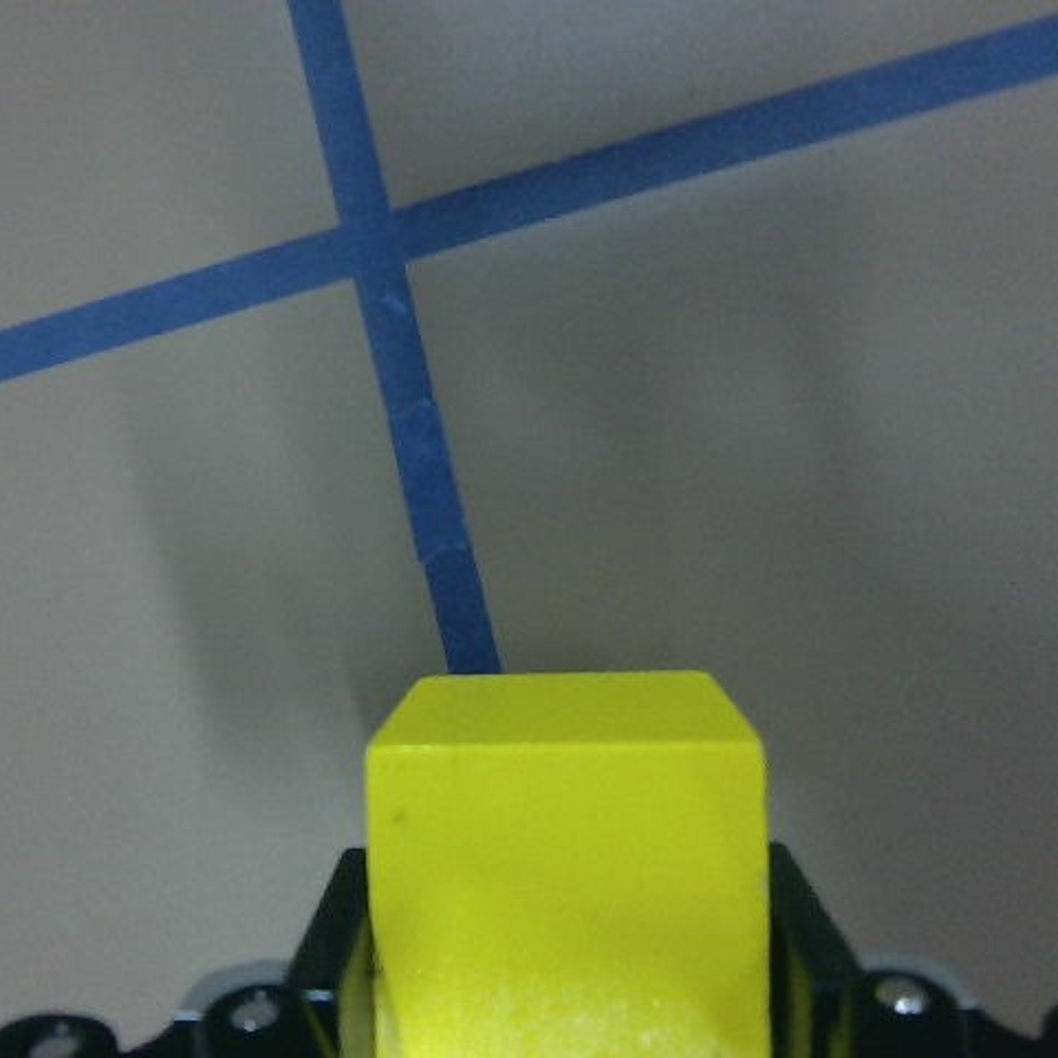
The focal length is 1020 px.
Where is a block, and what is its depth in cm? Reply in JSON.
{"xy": [569, 825], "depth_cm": 12.7}
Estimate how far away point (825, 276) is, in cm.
17.7
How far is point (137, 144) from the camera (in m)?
0.196
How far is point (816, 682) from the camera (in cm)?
18.1
